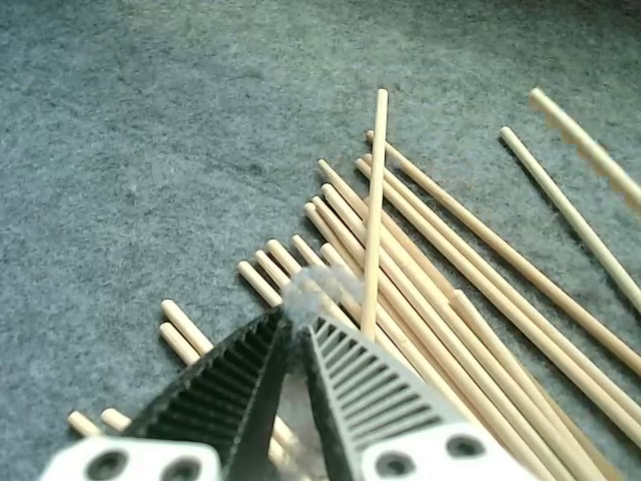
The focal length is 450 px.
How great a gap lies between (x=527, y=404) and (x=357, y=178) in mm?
121

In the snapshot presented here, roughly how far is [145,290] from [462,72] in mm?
210

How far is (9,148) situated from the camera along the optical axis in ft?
0.751

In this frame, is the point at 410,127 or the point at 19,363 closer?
the point at 19,363

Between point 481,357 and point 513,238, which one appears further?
point 513,238

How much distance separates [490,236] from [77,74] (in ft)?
0.783

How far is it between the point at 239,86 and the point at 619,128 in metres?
0.209

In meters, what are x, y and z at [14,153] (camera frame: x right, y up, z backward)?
(-0.153, 0.044, -0.227)

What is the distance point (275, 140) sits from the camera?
235 millimetres

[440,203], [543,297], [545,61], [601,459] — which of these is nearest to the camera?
[601,459]

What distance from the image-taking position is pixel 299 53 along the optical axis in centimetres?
27.0

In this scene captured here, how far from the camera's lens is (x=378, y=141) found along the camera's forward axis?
0.222 m

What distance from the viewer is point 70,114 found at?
241 millimetres

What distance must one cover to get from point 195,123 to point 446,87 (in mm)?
141

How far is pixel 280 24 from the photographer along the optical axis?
11.20 inches

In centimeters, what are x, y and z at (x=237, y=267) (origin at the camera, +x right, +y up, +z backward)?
(-3.5, -1.1, -19.5)

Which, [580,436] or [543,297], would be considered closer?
[580,436]

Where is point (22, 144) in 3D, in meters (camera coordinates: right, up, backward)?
(-0.151, 0.049, -0.230)

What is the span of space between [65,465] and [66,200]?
0.174 meters

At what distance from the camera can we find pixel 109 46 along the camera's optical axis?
270 millimetres

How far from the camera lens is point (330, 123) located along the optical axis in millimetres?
241

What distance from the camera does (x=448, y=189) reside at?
0.221 meters

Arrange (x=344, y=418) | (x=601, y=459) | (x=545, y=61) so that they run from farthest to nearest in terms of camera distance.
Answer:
(x=545, y=61) > (x=601, y=459) > (x=344, y=418)
